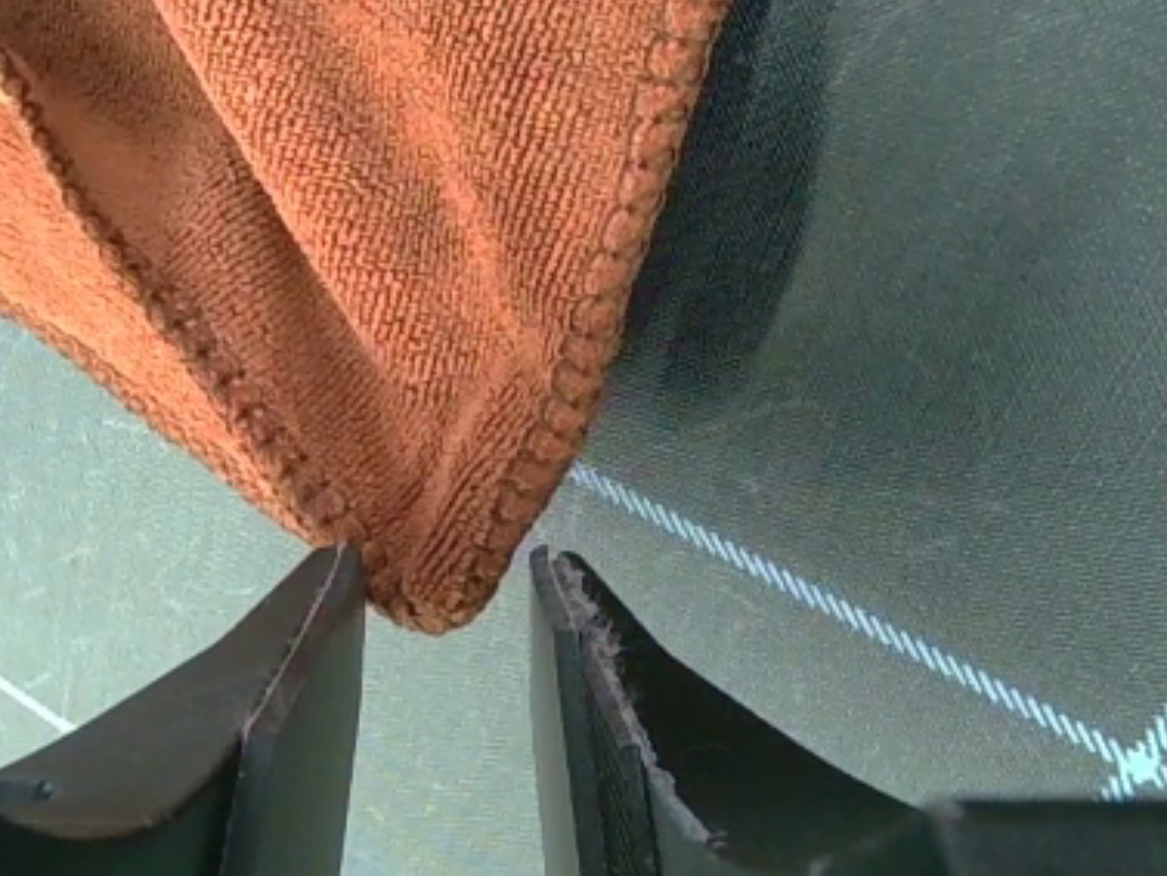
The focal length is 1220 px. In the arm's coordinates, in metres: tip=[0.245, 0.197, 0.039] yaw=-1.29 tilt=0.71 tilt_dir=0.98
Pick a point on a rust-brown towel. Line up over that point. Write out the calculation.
Rust-brown towel: pixel (255, 29)
Where the gripper would land: (442, 576)
Gap right in the image ≈ -0.028 m
Gap up in the image ≈ 0.063 m
Image right, in the arm's axes = (cos(yaw), sin(yaw)) = (cos(-1.29), sin(-1.29)) = (0.277, -0.961)
Image up, in the arm's axes = (-sin(yaw), cos(yaw)) = (0.961, 0.277)
Move = gap right × image right + gap up × image up = -0.028 × (0.277, -0.961) + 0.063 × (0.961, 0.277) = (0.053, 0.044) m
Target = tip + move = (0.245, 0.197) + (0.053, 0.044) = (0.298, 0.241) m
Distance to move = √(0.053² + 0.044²) = 0.069 m
Lined up to begin with (within 0.02 m)? 0.069 ≥ 0.02, so no
